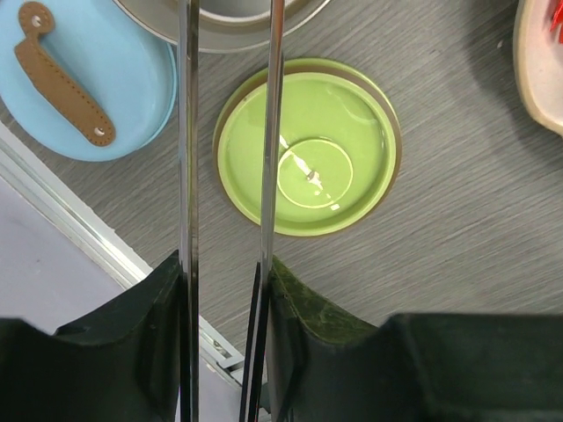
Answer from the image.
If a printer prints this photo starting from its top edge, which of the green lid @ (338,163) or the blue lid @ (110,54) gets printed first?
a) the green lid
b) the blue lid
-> b
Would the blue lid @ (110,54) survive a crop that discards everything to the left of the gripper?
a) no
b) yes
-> a
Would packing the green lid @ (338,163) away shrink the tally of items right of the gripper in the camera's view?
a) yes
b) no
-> a
